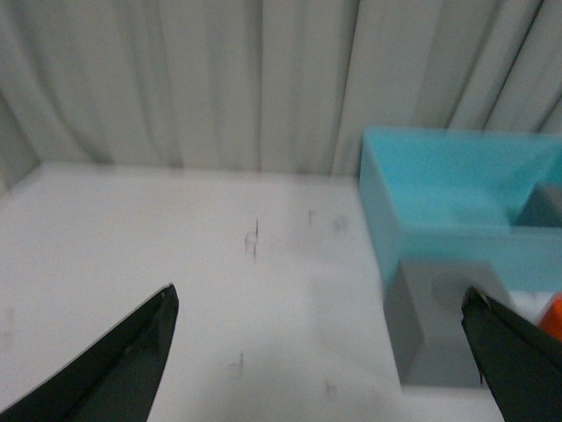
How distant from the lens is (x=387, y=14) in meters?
0.423

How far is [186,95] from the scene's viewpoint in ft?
1.686

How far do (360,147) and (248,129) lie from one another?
181 millimetres

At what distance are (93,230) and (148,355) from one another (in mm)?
470

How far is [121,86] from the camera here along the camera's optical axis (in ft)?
1.668

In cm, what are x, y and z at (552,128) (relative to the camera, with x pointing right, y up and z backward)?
(41.6, 13.3, -53.0)

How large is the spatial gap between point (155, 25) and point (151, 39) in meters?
0.020

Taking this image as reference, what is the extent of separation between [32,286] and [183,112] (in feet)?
1.011

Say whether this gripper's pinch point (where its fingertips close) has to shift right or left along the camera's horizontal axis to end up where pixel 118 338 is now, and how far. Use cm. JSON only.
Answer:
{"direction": "left", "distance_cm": 4.5}

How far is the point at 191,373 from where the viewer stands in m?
0.333

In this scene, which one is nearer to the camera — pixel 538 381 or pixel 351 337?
pixel 538 381

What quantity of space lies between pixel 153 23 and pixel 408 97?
0.367 meters

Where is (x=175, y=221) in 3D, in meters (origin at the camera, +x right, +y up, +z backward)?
(-0.153, -0.007, -0.508)

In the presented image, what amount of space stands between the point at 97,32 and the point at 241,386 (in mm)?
468

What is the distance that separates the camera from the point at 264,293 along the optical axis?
1.345ft

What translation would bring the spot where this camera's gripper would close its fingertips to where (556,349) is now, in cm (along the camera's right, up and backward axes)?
(5.0, -0.7, 2.8)

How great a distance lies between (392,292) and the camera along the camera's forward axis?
36.2cm

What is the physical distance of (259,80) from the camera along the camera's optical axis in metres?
0.503

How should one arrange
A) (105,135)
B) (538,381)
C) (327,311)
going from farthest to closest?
1. (105,135)
2. (327,311)
3. (538,381)

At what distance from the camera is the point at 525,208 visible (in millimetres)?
475

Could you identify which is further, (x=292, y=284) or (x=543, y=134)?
(x=543, y=134)

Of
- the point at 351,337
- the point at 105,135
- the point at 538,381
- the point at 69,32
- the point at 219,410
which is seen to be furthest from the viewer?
the point at 105,135

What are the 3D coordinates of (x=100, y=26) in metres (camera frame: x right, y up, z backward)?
(-0.235, 0.247, -0.453)

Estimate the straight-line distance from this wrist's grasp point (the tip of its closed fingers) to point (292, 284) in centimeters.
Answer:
32.4

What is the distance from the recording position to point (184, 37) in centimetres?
45.9

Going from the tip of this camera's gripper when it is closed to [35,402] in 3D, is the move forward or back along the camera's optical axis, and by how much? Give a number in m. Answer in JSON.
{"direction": "back", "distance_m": 0.041}

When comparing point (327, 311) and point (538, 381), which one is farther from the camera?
point (327, 311)
